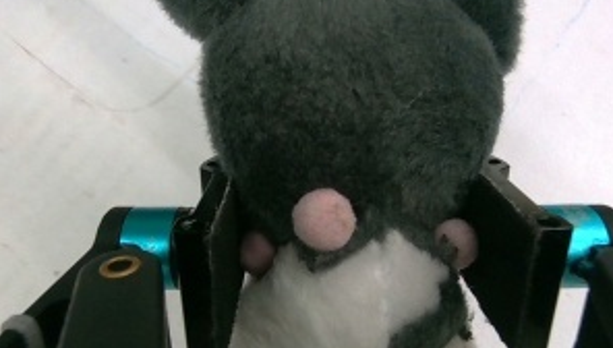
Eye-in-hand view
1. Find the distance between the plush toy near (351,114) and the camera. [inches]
2.6 in
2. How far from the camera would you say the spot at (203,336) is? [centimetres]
7.6 cm
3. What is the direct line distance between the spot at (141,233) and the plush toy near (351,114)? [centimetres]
4.3 cm
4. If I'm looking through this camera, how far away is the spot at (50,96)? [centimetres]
21.0 cm
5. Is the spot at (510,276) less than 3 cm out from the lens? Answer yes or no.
no
